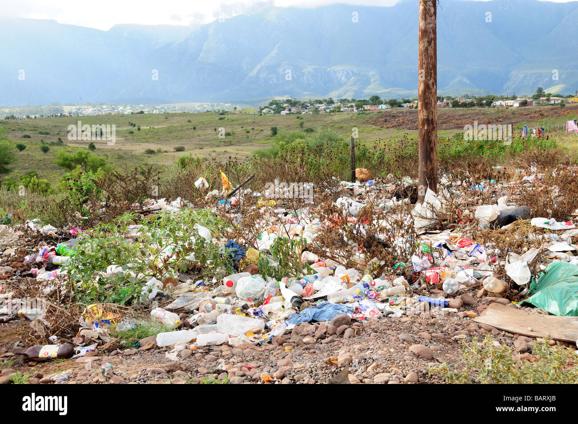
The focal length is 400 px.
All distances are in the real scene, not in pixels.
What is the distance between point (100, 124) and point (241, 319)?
5004 centimetres

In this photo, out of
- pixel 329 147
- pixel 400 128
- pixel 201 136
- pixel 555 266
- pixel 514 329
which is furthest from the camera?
pixel 201 136

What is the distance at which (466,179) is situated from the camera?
5.34 m

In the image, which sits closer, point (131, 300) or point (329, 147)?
point (131, 300)

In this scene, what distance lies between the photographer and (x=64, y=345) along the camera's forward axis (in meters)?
2.75

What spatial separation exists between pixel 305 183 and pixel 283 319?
4.87m

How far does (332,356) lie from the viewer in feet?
7.59

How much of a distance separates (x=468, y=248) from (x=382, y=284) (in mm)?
1247

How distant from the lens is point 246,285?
3.55m

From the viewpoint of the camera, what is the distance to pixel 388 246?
3703 mm

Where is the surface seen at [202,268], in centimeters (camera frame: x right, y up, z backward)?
(-91, -59, -425)

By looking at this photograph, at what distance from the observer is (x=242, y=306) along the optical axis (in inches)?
131

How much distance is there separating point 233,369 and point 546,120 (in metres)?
28.2

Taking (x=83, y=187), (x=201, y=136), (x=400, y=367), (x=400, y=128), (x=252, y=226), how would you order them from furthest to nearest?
(x=201, y=136), (x=400, y=128), (x=83, y=187), (x=252, y=226), (x=400, y=367)

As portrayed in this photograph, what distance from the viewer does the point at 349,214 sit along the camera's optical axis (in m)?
4.62

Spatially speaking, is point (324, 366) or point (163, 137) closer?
point (324, 366)

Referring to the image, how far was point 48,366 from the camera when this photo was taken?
258 cm

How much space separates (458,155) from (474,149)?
0.82m

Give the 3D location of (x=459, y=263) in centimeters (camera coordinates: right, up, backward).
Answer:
(159, -48, -375)

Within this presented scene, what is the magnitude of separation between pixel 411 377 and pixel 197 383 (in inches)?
42.3

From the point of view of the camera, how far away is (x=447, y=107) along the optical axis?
39.7m

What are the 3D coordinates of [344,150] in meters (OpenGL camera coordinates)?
(1.35, 1.51, -9.84)

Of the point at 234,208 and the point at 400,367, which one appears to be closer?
the point at 400,367
